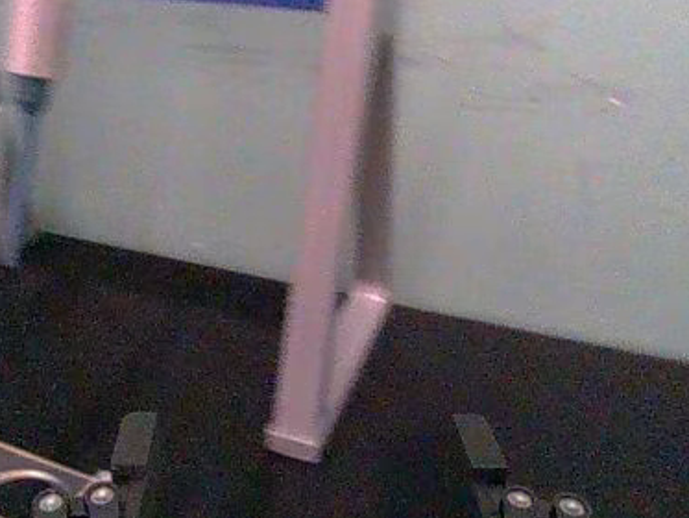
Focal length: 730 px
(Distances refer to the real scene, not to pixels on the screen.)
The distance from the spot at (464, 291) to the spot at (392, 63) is 178 millimetres.
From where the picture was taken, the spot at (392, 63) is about 374 millimetres away.
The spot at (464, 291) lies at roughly 492 millimetres from the camera.
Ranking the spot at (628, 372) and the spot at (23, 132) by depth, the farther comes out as the spot at (628, 372).
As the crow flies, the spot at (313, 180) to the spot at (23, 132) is 151 millimetres.
